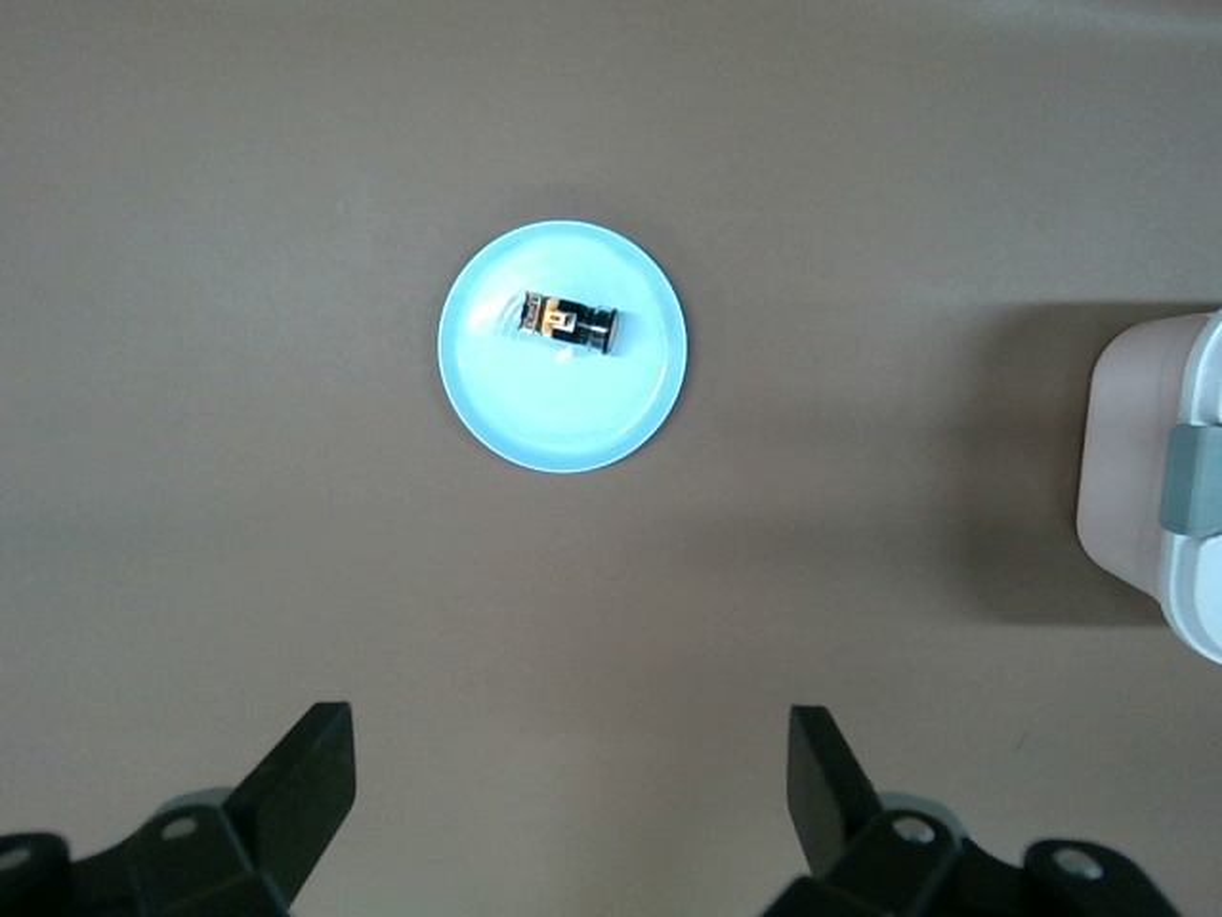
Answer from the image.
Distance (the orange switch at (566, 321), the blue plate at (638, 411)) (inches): 3.6
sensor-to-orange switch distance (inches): 20.8
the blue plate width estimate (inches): 7.3
